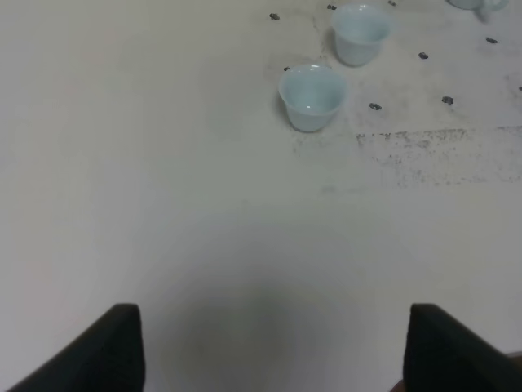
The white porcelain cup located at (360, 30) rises 0.037 m from the table.
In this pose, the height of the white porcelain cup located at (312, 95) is 0.040 m.
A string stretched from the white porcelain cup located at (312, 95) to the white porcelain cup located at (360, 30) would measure 0.095 m.
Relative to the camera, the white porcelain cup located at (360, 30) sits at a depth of 0.467 m.
